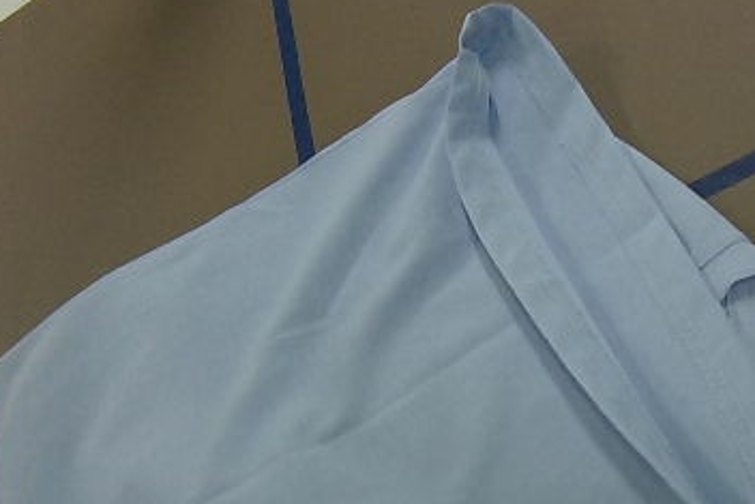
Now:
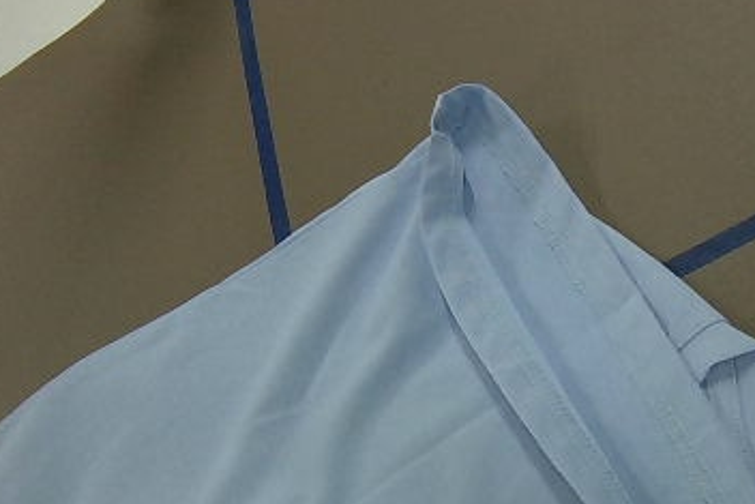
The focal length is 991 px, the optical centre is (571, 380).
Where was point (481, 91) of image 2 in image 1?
[510, 11]
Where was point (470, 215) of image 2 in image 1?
[495, 136]
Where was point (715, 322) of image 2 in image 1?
[737, 242]
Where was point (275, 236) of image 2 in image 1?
[299, 158]
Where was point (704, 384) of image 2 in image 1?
[725, 302]
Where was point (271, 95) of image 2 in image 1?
[297, 19]
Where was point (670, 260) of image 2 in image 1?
[694, 182]
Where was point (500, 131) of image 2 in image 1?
[527, 53]
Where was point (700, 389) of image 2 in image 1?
[720, 306]
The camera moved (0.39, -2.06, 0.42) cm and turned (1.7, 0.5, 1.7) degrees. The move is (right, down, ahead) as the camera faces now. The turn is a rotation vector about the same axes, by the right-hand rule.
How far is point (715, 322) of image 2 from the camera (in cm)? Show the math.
Match in image 1: (737, 242)
Lens distortion: small
Without the rotation = (737, 242) rotated by (-1.7, -0.5, -1.7) degrees = (724, 267)
Parallax in y = 267 - 322 = -55 px
Pixels from centre = 267 - 380 = -113 px
Depth = (focal length · move down - pixels from centre · move ahead) / parallax = (991 · (-2.06) - (-113) · 0.42) / (-55) = (-2041.46 - (-47.46)) / (-55) = -1994 / (-55) = 36.3 cm
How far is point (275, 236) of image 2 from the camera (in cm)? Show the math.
Match in image 1: (299, 158)
Lens distortion: small
Without the rotation = (299, 158) rotated by (-1.7, -0.5, -1.7) degrees = (285, 196)
Parallax in y = 196 - 236 = -40 px
Pixels from centre = 196 - 380 = -184 px
Depth = (focal length · move down - pixels from centre · move ahead) / parallax = (991 · (-2.06) - (-184) · 0.42) / (-40) = (-2041.46 - (-77.28)) / (-40) = -1964.18 / (-40) = 49.1 cm
